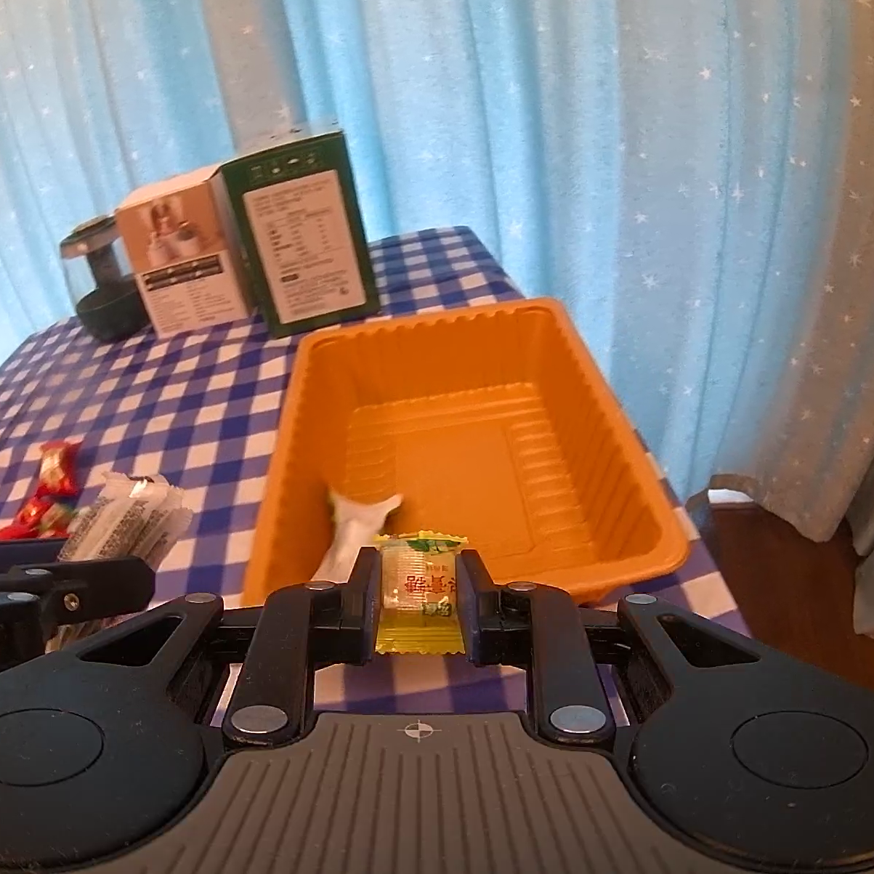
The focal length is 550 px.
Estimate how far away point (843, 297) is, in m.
0.772
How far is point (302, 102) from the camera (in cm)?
67.4
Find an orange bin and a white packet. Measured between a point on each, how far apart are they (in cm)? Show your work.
Orange bin: at (485, 416), depth ≈ 42.8 cm
White packet: at (356, 521), depth ≈ 32.7 cm
Gap in the image plane ≈ 11.2 cm
Depth gap = 42.8 − 32.7 = 10.1 cm
Straight-line distance = √(gap in the image plane² + depth gap²) = √(11.2² + 10.1²) = 15.1 cm
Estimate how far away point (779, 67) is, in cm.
54.7
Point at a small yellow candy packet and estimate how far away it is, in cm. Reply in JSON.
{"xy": [417, 620], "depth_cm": 12.4}
